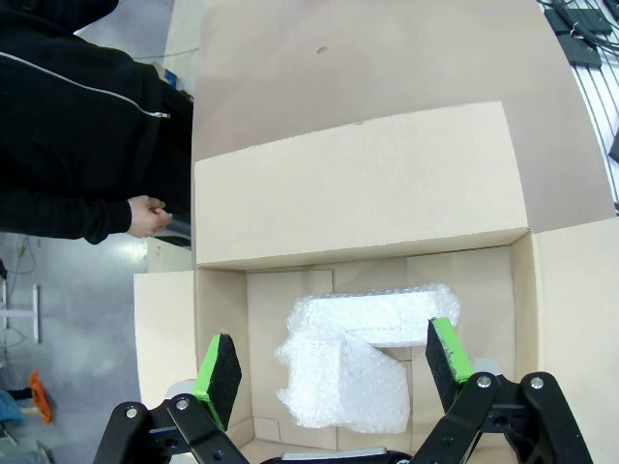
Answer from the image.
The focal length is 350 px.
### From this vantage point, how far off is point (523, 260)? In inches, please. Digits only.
11.7

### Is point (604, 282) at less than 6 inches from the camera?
no

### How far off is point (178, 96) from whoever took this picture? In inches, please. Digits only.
28.8

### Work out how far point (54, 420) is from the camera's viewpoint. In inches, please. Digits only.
80.3

